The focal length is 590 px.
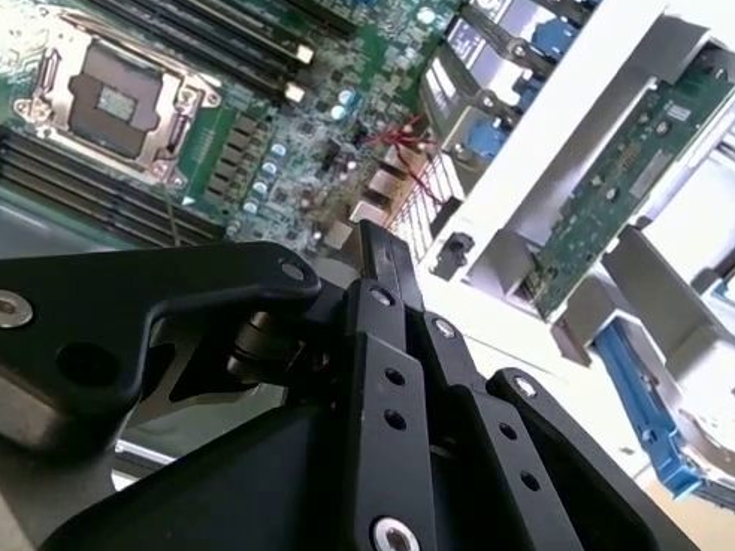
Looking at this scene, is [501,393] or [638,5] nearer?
[501,393]

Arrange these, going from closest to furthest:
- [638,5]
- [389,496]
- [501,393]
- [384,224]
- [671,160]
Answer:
1. [389,496]
2. [501,393]
3. [638,5]
4. [671,160]
5. [384,224]

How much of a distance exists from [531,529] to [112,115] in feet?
1.070

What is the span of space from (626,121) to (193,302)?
319mm

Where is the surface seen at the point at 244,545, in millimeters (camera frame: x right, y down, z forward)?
(-13, 29, 62)

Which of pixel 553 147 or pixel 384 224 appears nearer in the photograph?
pixel 553 147

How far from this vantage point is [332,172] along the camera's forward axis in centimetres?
34.8

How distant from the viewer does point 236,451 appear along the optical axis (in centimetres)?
7.3

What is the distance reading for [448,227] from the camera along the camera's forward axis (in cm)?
20.4

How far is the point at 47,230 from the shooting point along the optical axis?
1.163ft

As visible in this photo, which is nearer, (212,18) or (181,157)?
(212,18)

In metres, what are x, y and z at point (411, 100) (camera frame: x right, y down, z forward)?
(0.024, -0.097, 0.329)

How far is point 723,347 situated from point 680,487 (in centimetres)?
7.6

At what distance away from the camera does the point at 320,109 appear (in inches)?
12.98

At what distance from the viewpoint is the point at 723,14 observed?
0.328 m

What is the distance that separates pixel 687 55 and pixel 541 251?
12.9cm

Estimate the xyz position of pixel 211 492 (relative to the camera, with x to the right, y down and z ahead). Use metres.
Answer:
(-0.018, 0.024, 0.066)

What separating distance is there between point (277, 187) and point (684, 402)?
269mm

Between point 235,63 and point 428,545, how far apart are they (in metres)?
0.300

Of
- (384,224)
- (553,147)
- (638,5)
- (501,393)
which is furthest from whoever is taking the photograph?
(384,224)

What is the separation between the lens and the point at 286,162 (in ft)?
1.130

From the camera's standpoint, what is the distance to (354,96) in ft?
1.070

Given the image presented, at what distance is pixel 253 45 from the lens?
12.11 inches
